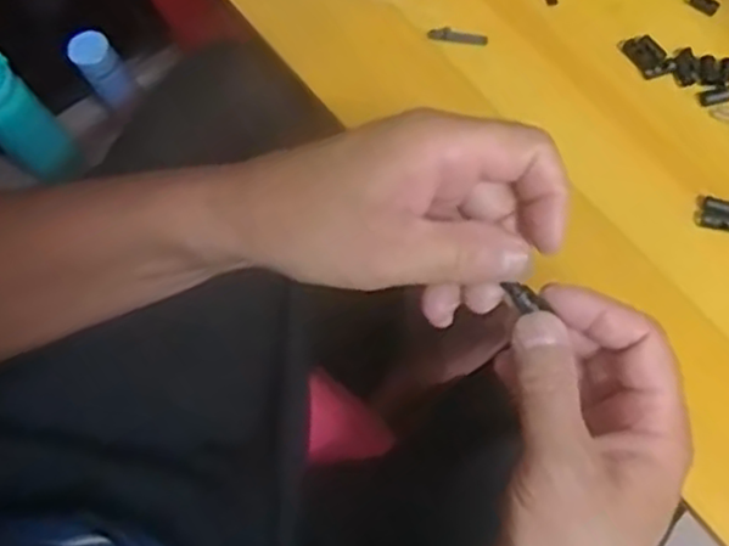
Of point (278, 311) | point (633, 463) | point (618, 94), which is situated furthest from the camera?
point (278, 311)

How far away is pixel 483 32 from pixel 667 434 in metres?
0.280

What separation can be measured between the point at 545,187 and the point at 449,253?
47 millimetres

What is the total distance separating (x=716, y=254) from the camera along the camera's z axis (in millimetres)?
437

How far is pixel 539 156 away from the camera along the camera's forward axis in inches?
12.40

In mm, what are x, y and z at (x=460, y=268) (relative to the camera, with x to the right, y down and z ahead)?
(37, -2, 318)

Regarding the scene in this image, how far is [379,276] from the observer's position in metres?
0.317

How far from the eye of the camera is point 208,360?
53.4 cm

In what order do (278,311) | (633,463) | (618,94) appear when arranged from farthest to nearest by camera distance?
(278,311) → (618,94) → (633,463)

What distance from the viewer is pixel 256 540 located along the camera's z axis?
1.619ft

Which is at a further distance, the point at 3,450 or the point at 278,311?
the point at 278,311

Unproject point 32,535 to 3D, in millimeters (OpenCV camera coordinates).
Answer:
(-149, 118, 425)

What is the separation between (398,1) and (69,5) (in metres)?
0.626

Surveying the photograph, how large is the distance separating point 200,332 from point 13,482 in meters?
0.121

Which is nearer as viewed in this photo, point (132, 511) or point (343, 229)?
point (343, 229)

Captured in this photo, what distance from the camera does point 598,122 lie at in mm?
470

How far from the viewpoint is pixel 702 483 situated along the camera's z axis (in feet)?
1.388

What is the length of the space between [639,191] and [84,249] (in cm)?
28.8

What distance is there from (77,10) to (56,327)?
2.395 ft

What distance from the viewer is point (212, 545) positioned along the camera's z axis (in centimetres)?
49.7

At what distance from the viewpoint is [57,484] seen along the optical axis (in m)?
0.477

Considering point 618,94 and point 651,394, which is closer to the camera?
point 651,394

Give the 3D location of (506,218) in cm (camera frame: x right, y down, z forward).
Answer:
(5.9, -2.3, 33.9)
